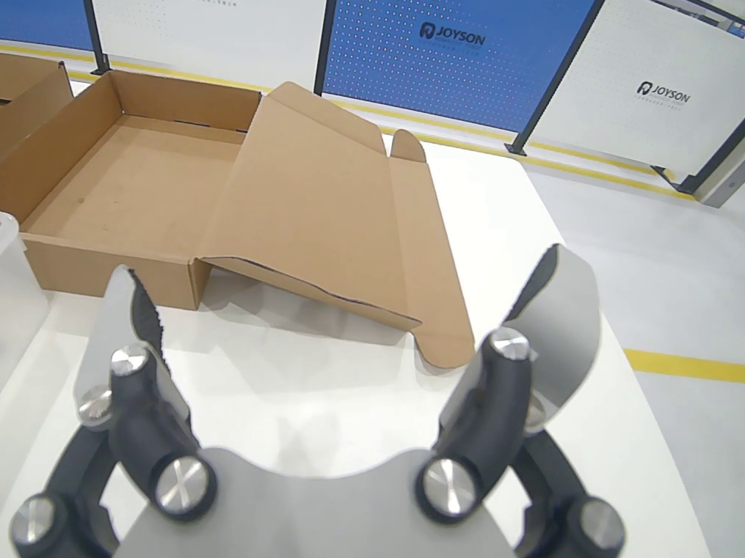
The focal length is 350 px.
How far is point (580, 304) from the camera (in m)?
0.084
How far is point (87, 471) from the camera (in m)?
0.074
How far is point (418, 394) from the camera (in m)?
0.295
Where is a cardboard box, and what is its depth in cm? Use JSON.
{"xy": [149, 174], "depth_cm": 42.8}
